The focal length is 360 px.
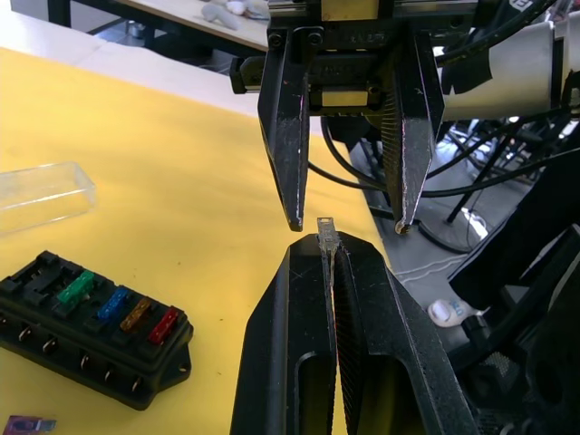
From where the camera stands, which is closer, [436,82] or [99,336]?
[436,82]

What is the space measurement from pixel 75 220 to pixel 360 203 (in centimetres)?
26.1

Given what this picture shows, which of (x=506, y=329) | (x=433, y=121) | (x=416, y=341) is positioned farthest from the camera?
(x=506, y=329)

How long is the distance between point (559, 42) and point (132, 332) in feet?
1.023

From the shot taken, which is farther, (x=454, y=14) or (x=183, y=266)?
(x=183, y=266)

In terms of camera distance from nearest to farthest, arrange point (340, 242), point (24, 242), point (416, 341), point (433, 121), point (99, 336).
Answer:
1. point (416, 341)
2. point (340, 242)
3. point (433, 121)
4. point (99, 336)
5. point (24, 242)

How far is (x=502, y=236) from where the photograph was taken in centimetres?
93.7

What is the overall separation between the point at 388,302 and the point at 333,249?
0.069 feet

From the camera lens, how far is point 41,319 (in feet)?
0.547

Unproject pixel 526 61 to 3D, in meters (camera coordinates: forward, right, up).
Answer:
(0.240, 0.159, 0.104)

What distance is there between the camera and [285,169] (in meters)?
0.106

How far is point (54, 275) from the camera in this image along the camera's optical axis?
0.606ft

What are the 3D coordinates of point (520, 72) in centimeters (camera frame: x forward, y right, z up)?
(24.3, 15.7, 9.8)

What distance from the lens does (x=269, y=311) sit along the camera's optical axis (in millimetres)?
68

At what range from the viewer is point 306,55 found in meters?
0.135

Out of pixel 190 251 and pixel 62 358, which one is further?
pixel 190 251

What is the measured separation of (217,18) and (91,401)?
1138 millimetres

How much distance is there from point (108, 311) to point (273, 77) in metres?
0.136

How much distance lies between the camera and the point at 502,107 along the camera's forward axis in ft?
0.855

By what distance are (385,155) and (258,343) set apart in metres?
0.085

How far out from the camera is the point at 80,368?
0.552 ft

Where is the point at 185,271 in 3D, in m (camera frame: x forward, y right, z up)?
(0.249, -0.074, -0.039)

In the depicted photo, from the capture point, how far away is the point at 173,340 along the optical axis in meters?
0.182
